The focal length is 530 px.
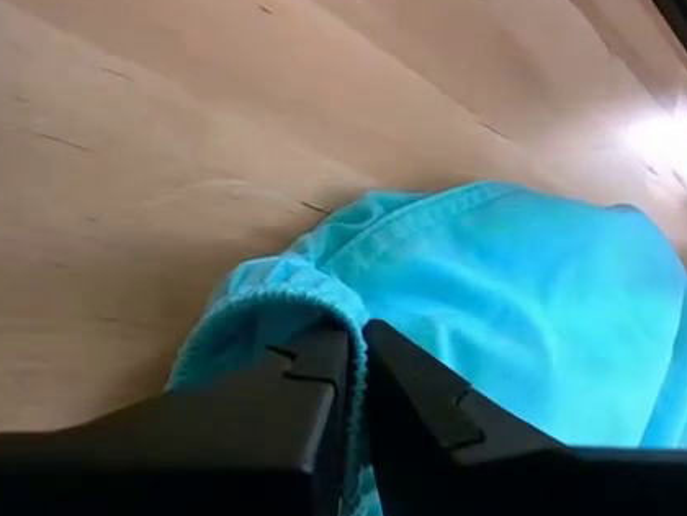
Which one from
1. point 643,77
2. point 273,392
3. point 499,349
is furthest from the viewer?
point 643,77

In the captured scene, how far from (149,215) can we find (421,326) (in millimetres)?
84

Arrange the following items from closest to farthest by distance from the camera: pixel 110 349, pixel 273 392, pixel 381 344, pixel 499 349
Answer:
pixel 273 392
pixel 381 344
pixel 110 349
pixel 499 349

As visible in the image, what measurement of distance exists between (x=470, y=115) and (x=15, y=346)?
0.184 metres

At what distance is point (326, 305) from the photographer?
0.098 m

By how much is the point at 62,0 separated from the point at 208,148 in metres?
0.048

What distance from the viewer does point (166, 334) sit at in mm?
134

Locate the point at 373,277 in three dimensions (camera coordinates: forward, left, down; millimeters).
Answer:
(155, -8, 6)

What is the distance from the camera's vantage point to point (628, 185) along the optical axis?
0.330 m

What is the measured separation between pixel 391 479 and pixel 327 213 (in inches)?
4.13

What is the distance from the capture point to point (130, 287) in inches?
5.02

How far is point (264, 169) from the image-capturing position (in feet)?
0.505

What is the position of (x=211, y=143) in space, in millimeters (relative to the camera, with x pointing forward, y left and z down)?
(142, 36, -31)

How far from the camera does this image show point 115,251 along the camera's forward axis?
0.410 feet

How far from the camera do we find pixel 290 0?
0.521 feet

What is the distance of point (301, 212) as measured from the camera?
0.164m

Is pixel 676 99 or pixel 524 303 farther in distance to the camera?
pixel 676 99

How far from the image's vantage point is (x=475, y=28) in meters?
0.223

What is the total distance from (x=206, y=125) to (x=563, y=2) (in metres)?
0.218

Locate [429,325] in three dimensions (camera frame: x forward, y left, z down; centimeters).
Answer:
(16.3, -2.5, 2.0)

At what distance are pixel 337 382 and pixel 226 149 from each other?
90 millimetres

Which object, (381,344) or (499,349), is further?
(499,349)
